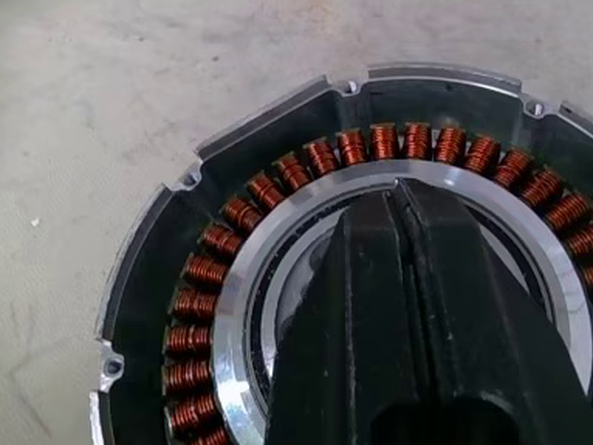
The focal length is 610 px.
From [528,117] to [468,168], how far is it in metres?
0.014

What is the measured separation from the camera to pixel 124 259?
109 millimetres

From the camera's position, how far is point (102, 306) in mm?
110

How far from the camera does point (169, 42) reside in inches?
6.82

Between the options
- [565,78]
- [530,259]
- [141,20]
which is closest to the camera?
[530,259]

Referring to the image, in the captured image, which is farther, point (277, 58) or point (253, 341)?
point (277, 58)

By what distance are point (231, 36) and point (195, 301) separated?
9.0cm

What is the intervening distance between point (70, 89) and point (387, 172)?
4.23 inches

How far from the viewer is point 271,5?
17.1 cm

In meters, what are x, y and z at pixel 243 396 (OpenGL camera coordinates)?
(-0.008, -0.027, -0.098)

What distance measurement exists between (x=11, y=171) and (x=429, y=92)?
4.48 inches

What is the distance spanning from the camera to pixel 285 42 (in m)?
0.164

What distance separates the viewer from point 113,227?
150mm

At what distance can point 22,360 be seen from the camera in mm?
141

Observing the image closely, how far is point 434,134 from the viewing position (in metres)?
0.115

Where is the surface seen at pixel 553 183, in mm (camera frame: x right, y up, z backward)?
(44, 7, -102)

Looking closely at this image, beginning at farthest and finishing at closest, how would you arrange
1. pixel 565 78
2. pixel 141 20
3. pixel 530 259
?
pixel 141 20
pixel 565 78
pixel 530 259

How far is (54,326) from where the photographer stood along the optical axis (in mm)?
143

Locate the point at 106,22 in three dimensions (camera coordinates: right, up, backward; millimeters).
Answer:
(-57, 60, -182)

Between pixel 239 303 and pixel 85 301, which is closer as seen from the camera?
pixel 239 303

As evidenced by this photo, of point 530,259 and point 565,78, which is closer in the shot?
point 530,259

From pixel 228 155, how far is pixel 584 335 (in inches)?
2.66

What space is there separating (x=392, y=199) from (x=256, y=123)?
31mm
